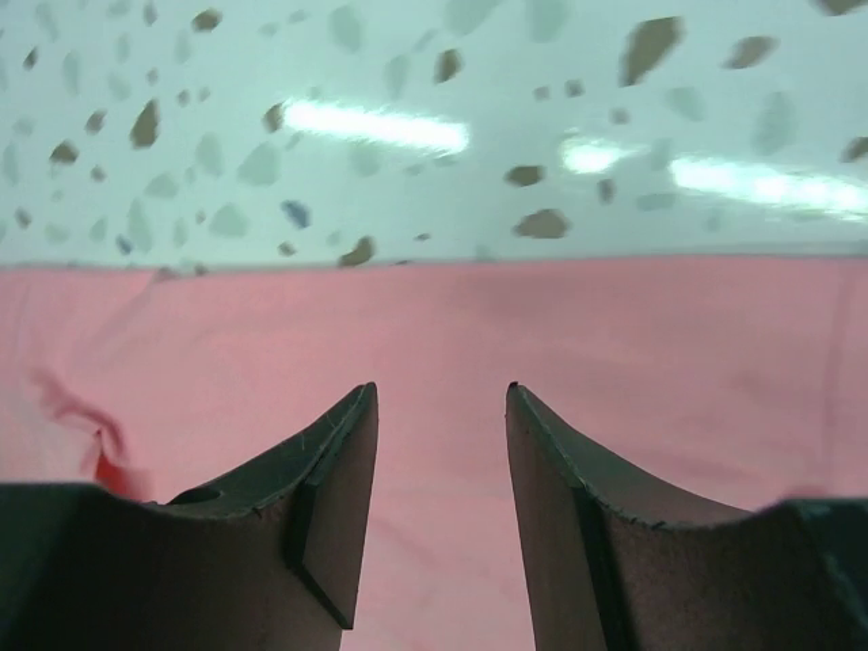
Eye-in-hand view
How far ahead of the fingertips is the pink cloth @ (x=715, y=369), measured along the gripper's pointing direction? It's 0.038m.
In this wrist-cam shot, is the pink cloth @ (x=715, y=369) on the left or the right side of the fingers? Confirmed: right.
